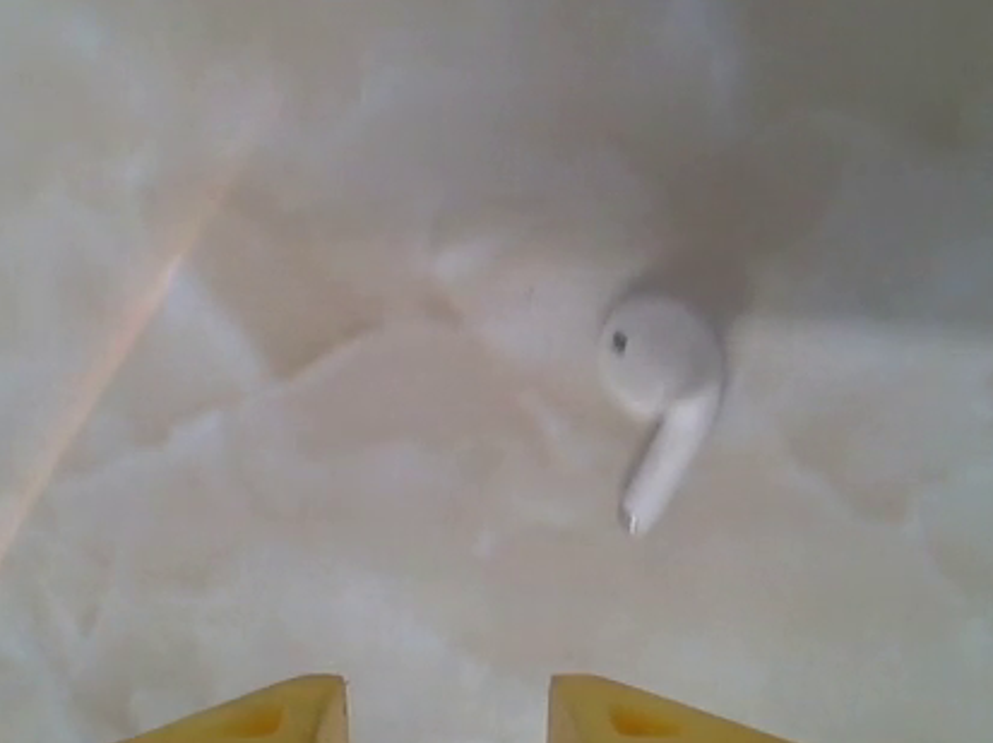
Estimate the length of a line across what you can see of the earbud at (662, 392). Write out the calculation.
True size ~ 3.2 cm
Edges: (662, 294), (662, 513)
Size in the image = 513 - 294 = 219 px
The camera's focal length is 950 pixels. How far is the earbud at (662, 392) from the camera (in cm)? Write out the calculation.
Depth = focal length * true size / size in the image = 950 * 3.2 / 219 = 13.9 cm
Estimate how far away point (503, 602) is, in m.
0.147
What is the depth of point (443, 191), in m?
0.139
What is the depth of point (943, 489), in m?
0.127
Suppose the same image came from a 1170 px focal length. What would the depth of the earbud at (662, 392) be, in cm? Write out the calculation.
Depth = focal length * true size / size in the image = 1170 * 3.2 / 219 = 17.1 cm
